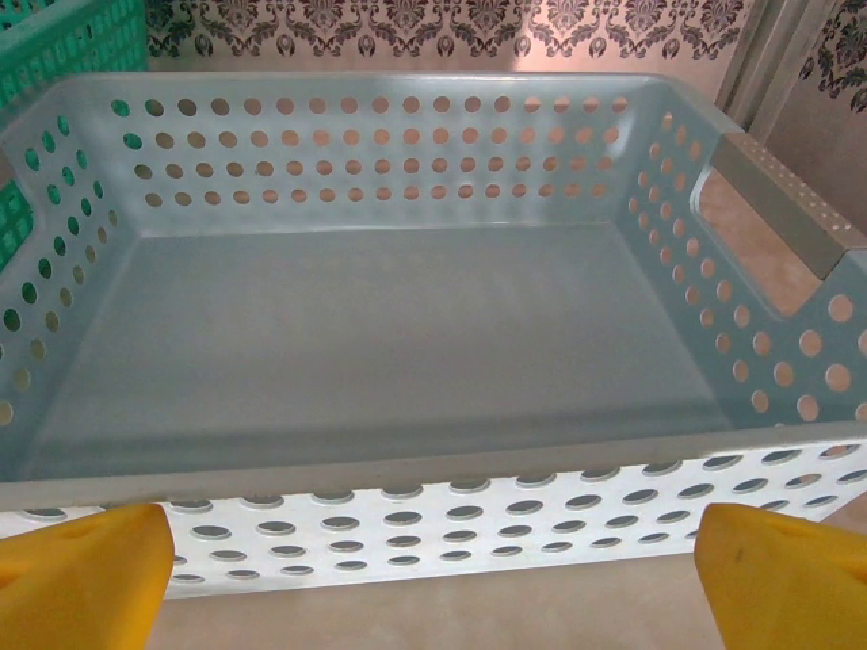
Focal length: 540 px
Q1. How far sideways must you move the gripper to be aligned with the pale blue basket @ 407,150 (mm)? Return JSON. Use signs: + is right.
A1. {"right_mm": -13}

Q2. find the forward offset of the pale blue basket @ 407,150 from the fingertips along the approach axis
(Unit: mm) Return JSON.
A2. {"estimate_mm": 214}

Q3. Would you say the end effector should go up or down, in its camera view, to point directly at the pale blue basket @ 407,150? Return JSON.
A3. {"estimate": "up"}

